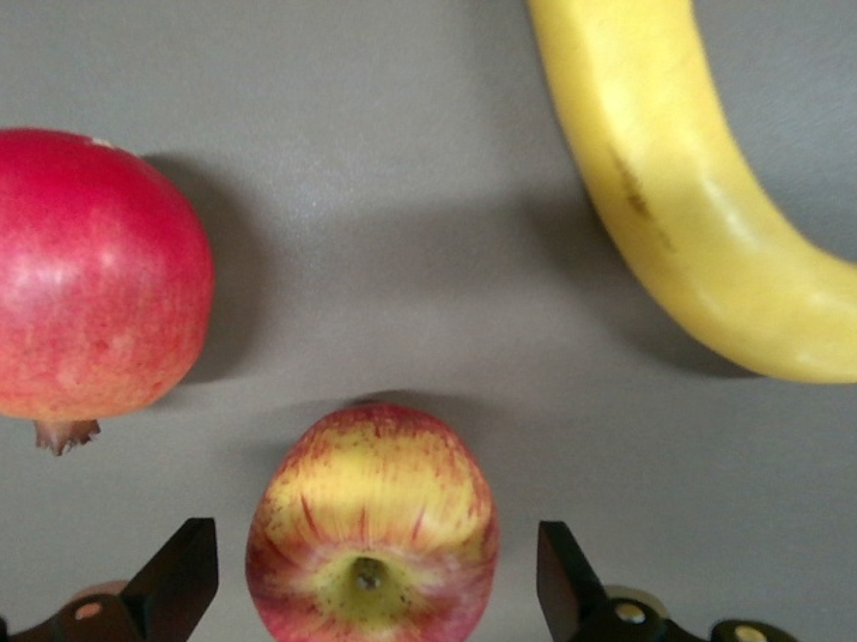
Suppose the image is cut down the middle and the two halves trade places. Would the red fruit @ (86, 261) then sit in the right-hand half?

Yes.

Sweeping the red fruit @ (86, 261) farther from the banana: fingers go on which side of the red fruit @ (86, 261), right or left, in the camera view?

Right.

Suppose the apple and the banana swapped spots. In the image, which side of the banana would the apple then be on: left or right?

Right.

